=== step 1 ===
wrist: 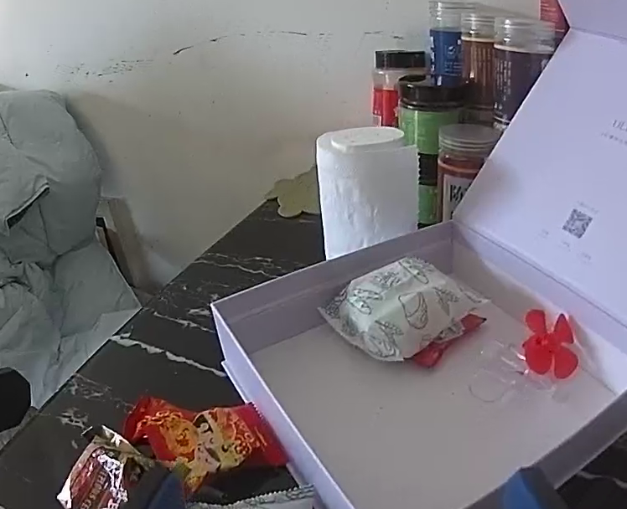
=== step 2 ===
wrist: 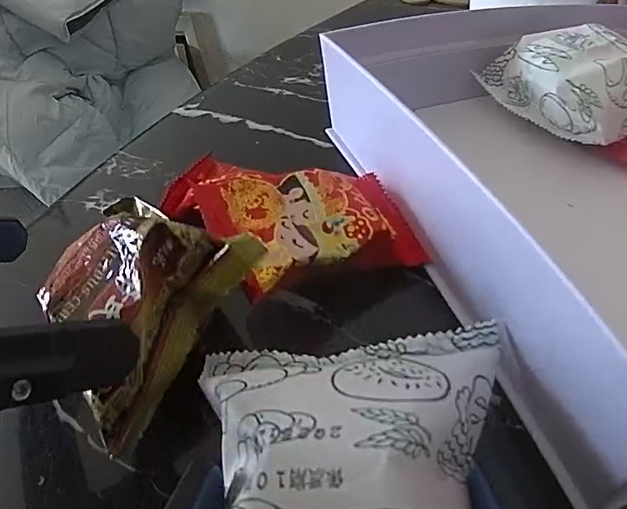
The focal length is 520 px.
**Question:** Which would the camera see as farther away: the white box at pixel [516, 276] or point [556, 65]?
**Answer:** point [556, 65]

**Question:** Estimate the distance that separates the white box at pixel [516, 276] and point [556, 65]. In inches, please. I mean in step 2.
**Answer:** approximately 5.6in

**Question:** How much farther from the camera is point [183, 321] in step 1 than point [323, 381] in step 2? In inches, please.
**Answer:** 12.8in

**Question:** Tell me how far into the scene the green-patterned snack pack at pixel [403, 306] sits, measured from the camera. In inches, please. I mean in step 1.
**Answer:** approximately 13.8in

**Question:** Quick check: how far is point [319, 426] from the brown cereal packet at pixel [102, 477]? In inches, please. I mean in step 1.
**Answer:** approximately 5.7in

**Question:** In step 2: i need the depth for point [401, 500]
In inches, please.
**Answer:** approximately 3.6in

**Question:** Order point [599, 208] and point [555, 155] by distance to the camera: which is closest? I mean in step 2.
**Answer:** point [599, 208]

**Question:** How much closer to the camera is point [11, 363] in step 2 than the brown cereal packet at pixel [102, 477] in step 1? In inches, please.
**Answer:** 6.0in

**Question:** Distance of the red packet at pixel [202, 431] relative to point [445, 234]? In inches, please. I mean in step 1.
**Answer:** approximately 10.4in

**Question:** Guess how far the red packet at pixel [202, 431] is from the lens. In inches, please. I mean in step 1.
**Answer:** approximately 11.8in

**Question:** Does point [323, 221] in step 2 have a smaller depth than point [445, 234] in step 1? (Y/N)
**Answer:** Y

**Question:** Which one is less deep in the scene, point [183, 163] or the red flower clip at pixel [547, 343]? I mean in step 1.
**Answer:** the red flower clip at pixel [547, 343]

